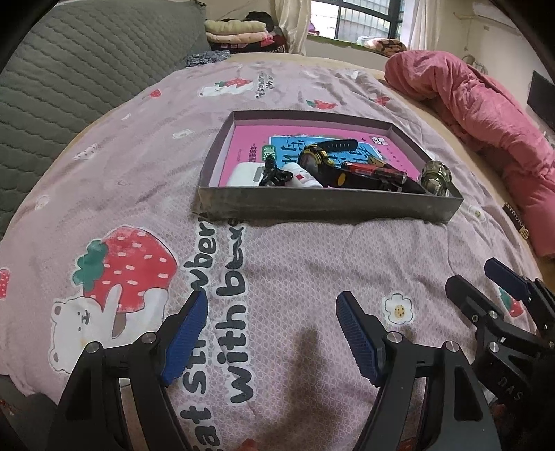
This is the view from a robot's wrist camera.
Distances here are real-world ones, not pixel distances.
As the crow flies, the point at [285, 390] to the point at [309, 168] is 19.4 centimetres.
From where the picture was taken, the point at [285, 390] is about 11.1 centimetres away.
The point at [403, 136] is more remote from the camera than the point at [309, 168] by 8.8 centimetres.
